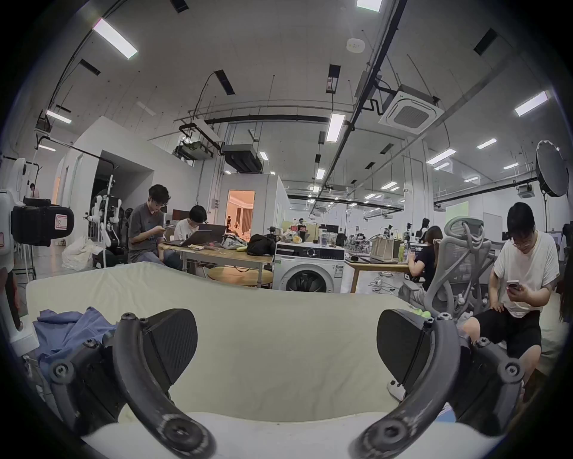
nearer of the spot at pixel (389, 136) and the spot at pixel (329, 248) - the spot at pixel (329, 248)
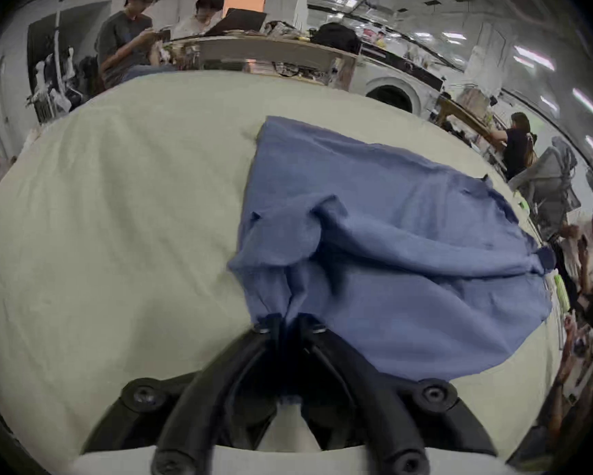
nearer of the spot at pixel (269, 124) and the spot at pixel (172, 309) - the spot at pixel (172, 309)
